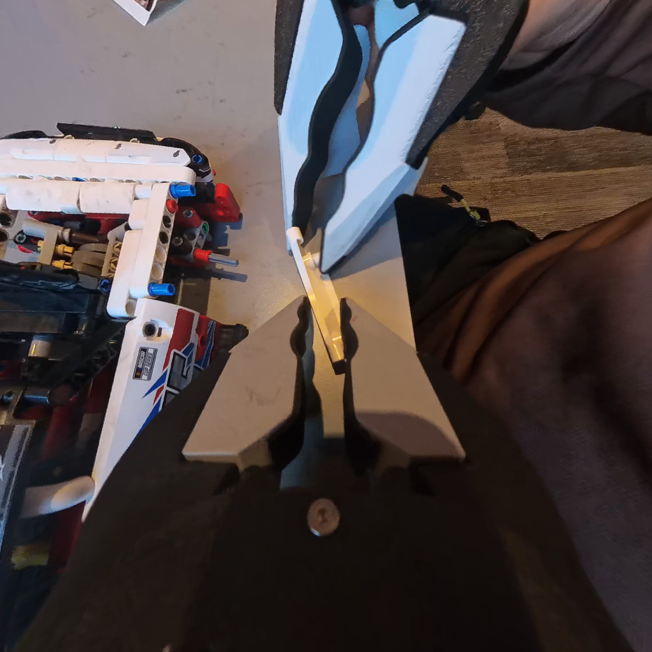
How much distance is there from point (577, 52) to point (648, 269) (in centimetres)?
12.2

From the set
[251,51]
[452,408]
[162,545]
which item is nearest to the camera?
[162,545]

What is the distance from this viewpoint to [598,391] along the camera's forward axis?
9.5cm

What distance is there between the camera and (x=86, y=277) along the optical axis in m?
0.102

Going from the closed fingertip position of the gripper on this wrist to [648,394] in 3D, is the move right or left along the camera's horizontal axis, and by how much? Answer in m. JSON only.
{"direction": "right", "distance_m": 0.100}

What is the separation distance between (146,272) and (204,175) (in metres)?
0.064

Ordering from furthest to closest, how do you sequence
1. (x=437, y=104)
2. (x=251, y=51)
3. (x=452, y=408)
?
(x=251, y=51)
(x=437, y=104)
(x=452, y=408)

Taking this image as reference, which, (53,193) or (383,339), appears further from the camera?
(53,193)

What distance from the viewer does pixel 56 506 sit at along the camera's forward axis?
0.083 metres

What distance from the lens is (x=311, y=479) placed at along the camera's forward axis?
0.446 ft

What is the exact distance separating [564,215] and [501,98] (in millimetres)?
1015

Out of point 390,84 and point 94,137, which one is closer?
point 390,84

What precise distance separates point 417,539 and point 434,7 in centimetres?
15.0

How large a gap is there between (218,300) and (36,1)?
0.977ft

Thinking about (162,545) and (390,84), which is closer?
(162,545)

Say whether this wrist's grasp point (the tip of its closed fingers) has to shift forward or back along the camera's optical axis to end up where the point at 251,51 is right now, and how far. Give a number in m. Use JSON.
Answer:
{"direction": "forward", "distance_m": 0.046}

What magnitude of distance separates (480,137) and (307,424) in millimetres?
1238

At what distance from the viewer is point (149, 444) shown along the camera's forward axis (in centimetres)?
6.6

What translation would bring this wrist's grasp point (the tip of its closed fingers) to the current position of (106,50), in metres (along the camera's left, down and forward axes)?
(0.162, -0.189, 0.050)

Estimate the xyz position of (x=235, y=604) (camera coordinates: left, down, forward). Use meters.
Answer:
(0.013, 0.041, 0.040)

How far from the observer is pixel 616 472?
86 mm

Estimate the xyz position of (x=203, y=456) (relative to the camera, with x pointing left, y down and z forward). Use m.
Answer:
(0.029, 0.030, 0.064)

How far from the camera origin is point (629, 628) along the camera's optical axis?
77mm

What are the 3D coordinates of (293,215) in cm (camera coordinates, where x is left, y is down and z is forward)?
(1.7, -5.7, 14.1)

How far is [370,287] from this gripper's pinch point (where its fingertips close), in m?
0.027

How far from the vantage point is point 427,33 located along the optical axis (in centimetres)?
9.2

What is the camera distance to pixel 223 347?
5.63 inches
